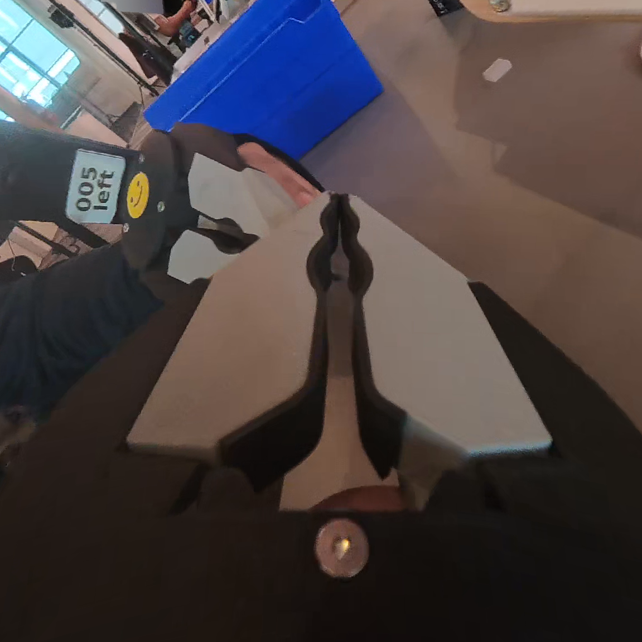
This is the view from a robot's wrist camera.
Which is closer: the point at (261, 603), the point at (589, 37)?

point at (261, 603)

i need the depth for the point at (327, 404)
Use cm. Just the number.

24.7

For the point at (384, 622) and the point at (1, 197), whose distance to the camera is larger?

point at (1, 197)

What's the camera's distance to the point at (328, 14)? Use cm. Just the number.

31.2

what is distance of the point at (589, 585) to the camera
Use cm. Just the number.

5.2

